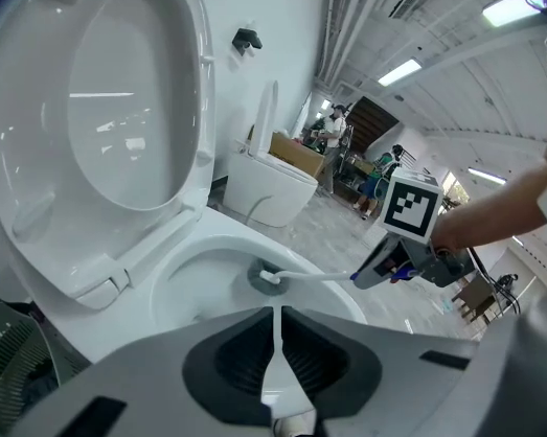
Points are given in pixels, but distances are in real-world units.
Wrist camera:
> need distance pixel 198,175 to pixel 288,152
1.462 m.
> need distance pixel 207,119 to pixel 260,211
0.944 m.
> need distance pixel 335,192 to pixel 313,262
3.342 m.
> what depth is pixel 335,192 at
3.988 m.
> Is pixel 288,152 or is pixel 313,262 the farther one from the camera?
Pixel 288,152.
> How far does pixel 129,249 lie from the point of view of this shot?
0.173 m.
